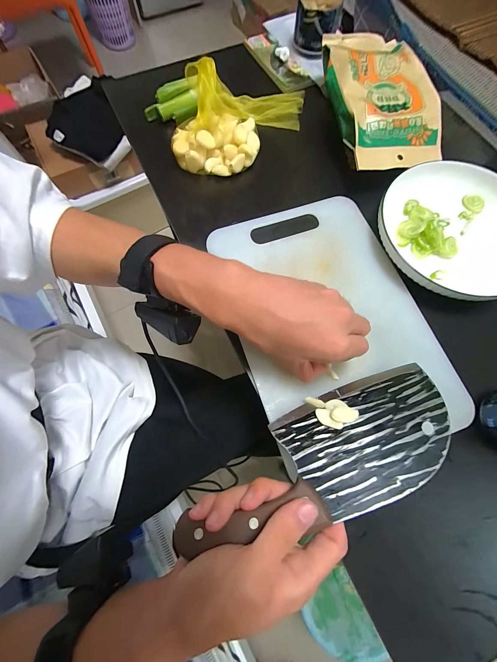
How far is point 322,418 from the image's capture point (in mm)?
231

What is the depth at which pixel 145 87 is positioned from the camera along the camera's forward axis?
16.52 inches

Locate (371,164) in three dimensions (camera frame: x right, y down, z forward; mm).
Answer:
(151, -204, 314)

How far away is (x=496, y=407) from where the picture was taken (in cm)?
24.2

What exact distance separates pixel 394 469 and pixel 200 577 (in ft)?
0.501

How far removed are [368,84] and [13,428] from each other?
0.579 m

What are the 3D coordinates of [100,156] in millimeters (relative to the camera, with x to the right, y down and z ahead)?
(-453, -536, 788)

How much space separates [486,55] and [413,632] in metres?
1.515

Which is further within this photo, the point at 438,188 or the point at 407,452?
the point at 438,188

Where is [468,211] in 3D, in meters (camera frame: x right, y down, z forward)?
(0.277, -0.151, 0.323)

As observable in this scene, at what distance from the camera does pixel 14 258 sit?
0.237 meters

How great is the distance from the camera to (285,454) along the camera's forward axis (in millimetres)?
221

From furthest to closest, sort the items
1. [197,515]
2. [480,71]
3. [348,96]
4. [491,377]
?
[480,71] > [348,96] > [491,377] > [197,515]

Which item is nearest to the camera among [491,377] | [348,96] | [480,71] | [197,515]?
[197,515]

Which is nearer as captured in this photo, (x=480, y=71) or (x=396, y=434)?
(x=396, y=434)

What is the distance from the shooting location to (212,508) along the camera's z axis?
191 millimetres

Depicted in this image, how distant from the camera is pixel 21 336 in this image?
315mm

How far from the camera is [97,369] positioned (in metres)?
0.408

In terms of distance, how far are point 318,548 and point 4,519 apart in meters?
0.293

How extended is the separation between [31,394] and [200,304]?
0.268 meters

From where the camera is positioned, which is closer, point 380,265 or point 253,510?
point 253,510

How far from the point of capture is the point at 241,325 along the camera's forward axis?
200 mm

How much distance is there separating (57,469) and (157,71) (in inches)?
24.61
